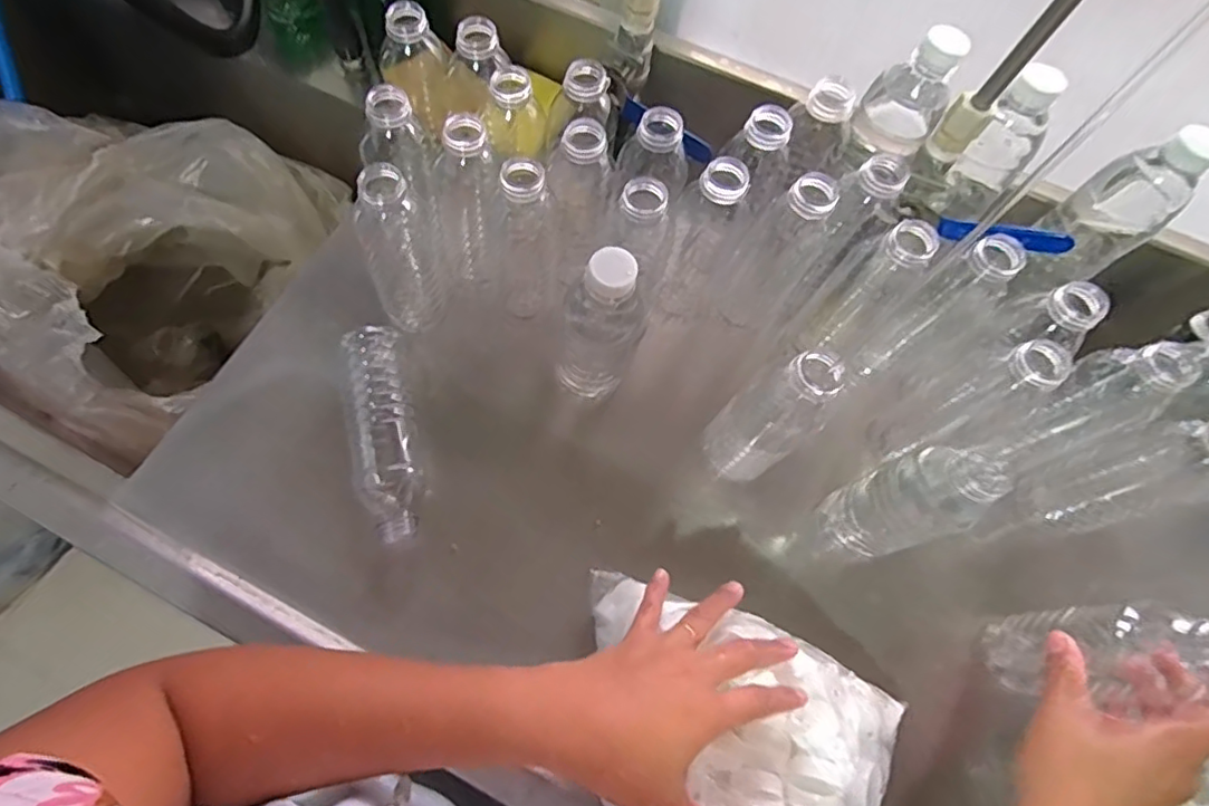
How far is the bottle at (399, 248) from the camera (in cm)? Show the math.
Opposite edges: (368, 164), (425, 328)
Physical span ≈ 14.0 cm
Span in the image = √((425 − 368)² + (328 − 164)²) = 174 px
Focal length ≈ 640 px
Distance from the camera = focal length × physical span / span in the image = 640 × 14.0 / 174 = 51.5 cm
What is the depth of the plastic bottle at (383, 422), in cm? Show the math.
Opposite edges: (372, 325), (396, 546)
Physical span ≈ 18.5 cm
Span in the image = √((396 − 372)² + (546 − 325)²) = 222 px
Distance from the camera = focal length × physical span / span in the image = 640 × 18.5 / 222 = 53.3 cm
